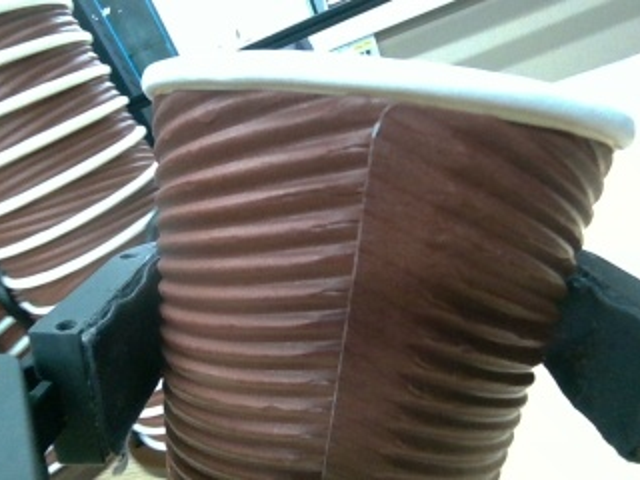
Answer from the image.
> Need depth of the spot at pixel (269,385) from the camera. No need to be exact.
6 cm
> how far apart the spot at pixel (269,385) and the single brown cup near (361,291)
No need to be exact.
2 cm
> What distance separates the single brown cup near (361,291) from the camera? No need to be exact.
6 cm
> Tell me the distance from the viewpoint to the spot at pixel (447,355). No need to be exact.
6 cm
> Where along the depth axis is the spot at pixel (573,19), counting from the camera? No need to be exact.
134 cm
